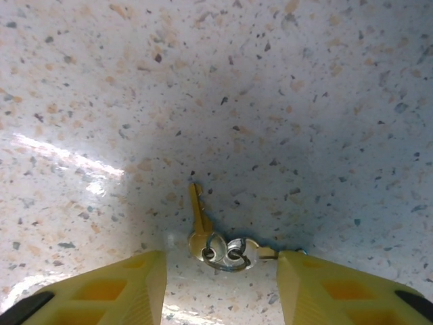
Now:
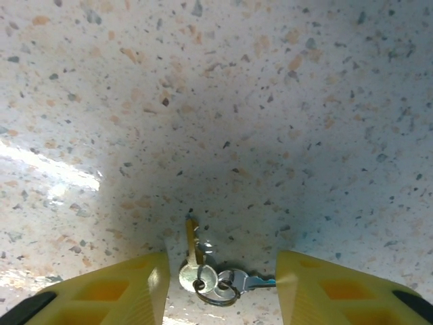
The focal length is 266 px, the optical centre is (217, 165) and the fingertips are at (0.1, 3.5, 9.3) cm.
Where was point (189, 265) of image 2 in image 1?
[196, 233]
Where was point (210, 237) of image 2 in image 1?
[214, 201]
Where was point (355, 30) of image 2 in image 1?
out of view
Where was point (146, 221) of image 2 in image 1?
[149, 185]
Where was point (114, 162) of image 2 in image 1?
[113, 125]
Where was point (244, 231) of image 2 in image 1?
[250, 194]
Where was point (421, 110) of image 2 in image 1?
out of view
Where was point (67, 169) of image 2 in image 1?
[69, 134]
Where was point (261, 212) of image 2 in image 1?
[267, 173]
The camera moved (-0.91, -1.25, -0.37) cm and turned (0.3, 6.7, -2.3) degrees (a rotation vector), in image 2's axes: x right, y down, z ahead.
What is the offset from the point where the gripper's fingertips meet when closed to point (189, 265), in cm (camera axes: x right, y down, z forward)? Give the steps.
Same point in image 1: (196, 233)
Lens distortion: small
Without the rotation = (196, 233) rotated by (-0.3, -6.7, 2.3) degrees = (161, 234)
Parallax in y = 234 - 265 = -31 px
Pixels from centre = 234 - 165 = 69 px
Depth = (focal length × move down - pixels from centre × move ahead) / parallax = (266 × (-1.25) - 69 × (-0.37)) / (-31) = (-332.5 - (-25.53)) / (-31) = -306.97 / (-31) = 9.9 cm
Right of the camera = (x - centre x) × depth / focal length = (189 - 217) × 9.9 / 266 = -1.0 cm
Down from the camera = (y - centre y) × depth / focal length = (265 - 165) × 9.9 / 266 = 3.7 cm
Offset = (right, down, depth) - fingertips = (-1.0, 3.7, 9.9) - (0.1, 3.5, 9.3) = (-1.1, 0.2, 0.6) cm
If I closed now, would that point be between the fingertips? yes
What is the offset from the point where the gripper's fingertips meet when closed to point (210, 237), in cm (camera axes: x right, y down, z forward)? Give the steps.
Same point in image 1: (214, 201)
Lens distortion: small
Without the rotation = (214, 201) rotated by (-0.3, -6.7, 2.3) degrees = (181, 202)
Parallax in y = 202 - 237 = -35 px
Pixels from centre = 202 - 165 = 37 px
Depth = (focal length × move down - pixels from centre × move ahead) / parallax = (266 × (-1.25) - 37 × (-0.37)) / (-35) = (-332.5 - (-13.69)) / (-35) = -318.81 / (-35) = 9.1 cm
Right of the camera = (x - centre x) × depth / focal length = (210 - 217) × 9.1 / 266 = -0.2 cm
Down from the camera = (y - centre y) × depth / focal length = (237 - 165) × 9.1 / 266 = 2.5 cm
Offset = (right, down, depth) - fingertips = (-0.2, 2.5, 9.1) - (0.1, 3.5, 9.3) = (-0.3, -1.0, -0.2) cm
If I closed now, would that point be between the fingertips? yes
